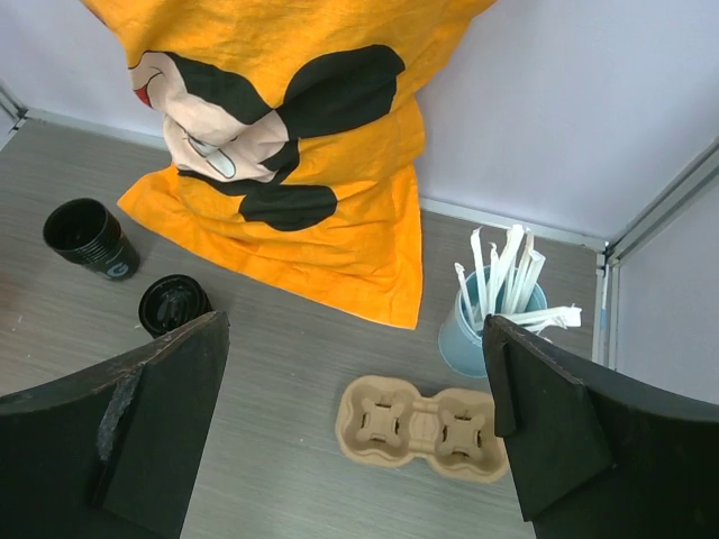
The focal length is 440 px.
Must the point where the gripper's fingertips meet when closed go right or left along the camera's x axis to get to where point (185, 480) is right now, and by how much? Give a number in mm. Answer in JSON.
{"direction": "left", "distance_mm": 43}

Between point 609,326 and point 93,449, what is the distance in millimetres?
746

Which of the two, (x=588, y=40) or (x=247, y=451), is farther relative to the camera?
(x=247, y=451)

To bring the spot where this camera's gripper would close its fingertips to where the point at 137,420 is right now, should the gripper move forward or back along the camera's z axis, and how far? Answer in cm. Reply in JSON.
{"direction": "back", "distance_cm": 6.1}

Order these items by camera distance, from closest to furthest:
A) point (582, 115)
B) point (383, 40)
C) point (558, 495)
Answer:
point (558, 495)
point (383, 40)
point (582, 115)

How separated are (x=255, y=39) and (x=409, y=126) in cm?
24.1

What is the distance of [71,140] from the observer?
841 millimetres

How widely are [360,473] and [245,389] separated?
198 mm

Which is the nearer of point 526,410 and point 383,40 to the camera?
point 526,410

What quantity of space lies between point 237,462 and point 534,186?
0.594 metres

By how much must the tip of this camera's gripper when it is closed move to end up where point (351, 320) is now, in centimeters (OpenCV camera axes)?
(-1.3, 6.1, 52.6)

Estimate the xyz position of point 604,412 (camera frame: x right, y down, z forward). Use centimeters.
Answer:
(4.1, 2.4, 7.4)

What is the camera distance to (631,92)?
504 millimetres

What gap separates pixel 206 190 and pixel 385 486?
467 mm

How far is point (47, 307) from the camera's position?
2.254ft

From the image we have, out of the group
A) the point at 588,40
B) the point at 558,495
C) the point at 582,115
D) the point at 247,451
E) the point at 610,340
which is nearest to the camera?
the point at 558,495

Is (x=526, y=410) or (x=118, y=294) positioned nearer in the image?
(x=526, y=410)

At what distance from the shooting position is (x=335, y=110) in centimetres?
44.4

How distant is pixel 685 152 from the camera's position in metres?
0.554

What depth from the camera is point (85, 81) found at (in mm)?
775

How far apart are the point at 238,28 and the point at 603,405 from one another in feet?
1.249

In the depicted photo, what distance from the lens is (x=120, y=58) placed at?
27.59 inches

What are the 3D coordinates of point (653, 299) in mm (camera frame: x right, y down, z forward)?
(403, 42, 602)

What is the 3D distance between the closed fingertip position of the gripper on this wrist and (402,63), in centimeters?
33.3

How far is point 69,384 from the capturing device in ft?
0.272

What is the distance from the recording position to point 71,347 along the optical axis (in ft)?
2.156

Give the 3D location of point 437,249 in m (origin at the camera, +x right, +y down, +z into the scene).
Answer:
(0.126, -0.032, 0.730)
